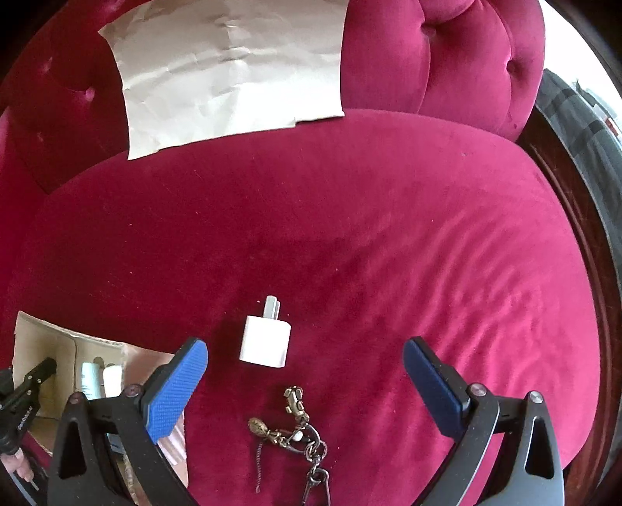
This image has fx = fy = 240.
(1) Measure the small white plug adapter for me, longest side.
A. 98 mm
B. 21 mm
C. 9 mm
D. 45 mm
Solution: D
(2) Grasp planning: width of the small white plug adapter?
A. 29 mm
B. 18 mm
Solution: A
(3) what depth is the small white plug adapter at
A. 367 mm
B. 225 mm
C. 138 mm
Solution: C
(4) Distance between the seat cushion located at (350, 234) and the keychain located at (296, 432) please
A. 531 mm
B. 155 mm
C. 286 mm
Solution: B
